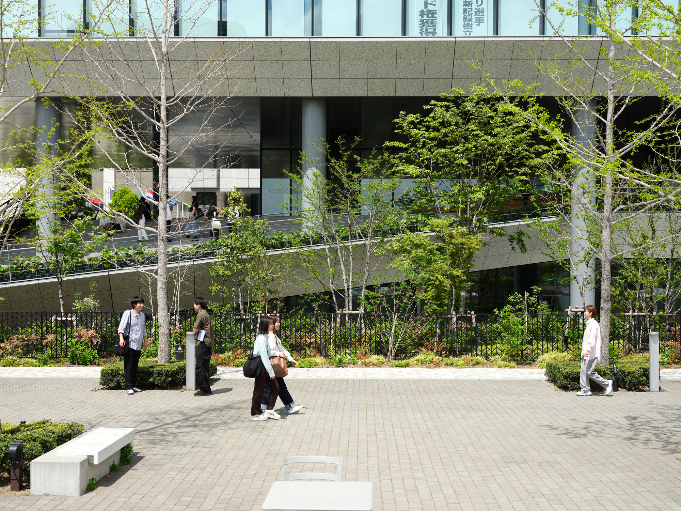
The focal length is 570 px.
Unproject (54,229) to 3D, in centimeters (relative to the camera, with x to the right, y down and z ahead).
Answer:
(-805, -72, 1606)

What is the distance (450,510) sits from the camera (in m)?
5.49

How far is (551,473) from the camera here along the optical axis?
21.6 ft

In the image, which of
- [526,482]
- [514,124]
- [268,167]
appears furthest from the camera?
[268,167]

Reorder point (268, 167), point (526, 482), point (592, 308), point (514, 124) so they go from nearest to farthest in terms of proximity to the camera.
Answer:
point (526, 482) < point (592, 308) < point (514, 124) < point (268, 167)

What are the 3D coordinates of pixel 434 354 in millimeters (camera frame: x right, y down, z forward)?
(2504, 2640, 15180)

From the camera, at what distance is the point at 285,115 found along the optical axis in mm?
22672

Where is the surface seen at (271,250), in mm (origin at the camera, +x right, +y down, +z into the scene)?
(-2205, -158, 18250)

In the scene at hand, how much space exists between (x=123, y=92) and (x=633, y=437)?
11.4 meters

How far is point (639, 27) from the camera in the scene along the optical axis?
8.71m

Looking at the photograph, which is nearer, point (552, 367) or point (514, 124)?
point (552, 367)

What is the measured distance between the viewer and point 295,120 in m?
23.4

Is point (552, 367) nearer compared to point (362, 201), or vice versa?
point (552, 367)

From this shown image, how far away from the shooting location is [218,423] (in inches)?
353

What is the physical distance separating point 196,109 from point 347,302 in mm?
9160

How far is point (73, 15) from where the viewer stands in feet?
61.2

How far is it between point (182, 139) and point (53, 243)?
40.9 ft

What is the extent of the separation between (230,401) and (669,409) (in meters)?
7.85

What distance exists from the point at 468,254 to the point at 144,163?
2294cm

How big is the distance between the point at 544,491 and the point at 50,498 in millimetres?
5092

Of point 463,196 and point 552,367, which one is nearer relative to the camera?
point 552,367

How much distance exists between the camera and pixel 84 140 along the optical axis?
599 inches

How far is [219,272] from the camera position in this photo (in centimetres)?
1702
